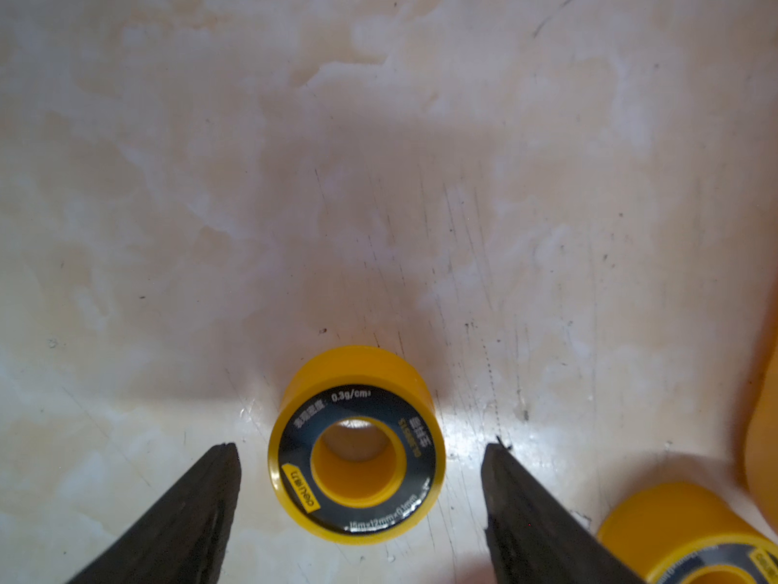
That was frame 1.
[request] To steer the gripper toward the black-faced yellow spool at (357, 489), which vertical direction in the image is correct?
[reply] Down.
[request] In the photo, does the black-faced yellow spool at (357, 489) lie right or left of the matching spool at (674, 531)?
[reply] Left.
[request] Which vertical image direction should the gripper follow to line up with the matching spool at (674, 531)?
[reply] Down.
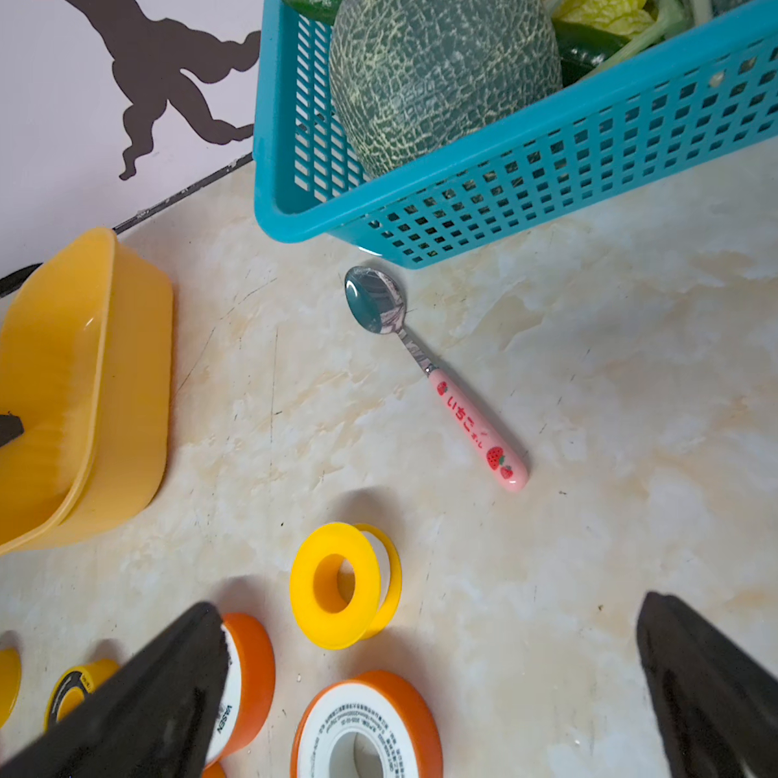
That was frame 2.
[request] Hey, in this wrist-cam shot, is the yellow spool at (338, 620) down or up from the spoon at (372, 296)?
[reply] Down.
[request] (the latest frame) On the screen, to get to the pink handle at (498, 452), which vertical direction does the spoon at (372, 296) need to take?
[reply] Down.
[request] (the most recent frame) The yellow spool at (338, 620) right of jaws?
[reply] No.
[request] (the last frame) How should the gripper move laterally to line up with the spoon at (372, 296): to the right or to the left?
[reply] Left.
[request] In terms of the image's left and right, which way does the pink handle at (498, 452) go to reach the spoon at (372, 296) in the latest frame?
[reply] Left.
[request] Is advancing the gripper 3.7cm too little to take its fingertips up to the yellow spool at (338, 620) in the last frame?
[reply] Yes.
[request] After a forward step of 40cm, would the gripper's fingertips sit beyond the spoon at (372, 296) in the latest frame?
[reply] Yes.
